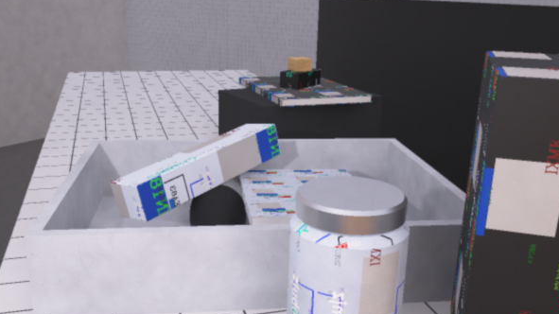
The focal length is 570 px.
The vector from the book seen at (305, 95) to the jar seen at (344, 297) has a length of 0.627 meters.
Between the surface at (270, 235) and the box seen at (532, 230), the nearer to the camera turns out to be the box seen at (532, 230).
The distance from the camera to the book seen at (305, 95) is 0.914 meters.
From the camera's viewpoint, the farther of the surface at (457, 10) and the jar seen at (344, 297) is the surface at (457, 10).
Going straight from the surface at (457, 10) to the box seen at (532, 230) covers 0.993 meters.
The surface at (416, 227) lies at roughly 0.491 meters from the camera.
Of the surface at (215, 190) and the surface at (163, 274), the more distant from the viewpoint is the surface at (215, 190).
